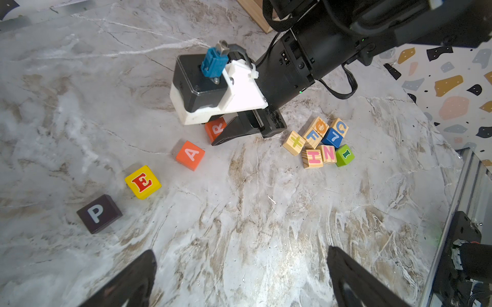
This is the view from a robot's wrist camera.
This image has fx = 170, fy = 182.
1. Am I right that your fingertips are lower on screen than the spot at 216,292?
no
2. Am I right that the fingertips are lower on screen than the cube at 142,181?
yes
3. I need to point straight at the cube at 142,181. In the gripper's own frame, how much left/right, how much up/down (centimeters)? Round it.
left by 12 cm, then down by 3 cm
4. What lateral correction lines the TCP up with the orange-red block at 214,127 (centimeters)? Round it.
left by 4 cm
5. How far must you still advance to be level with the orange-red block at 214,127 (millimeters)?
190 mm
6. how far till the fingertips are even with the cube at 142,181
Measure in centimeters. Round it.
11 cm
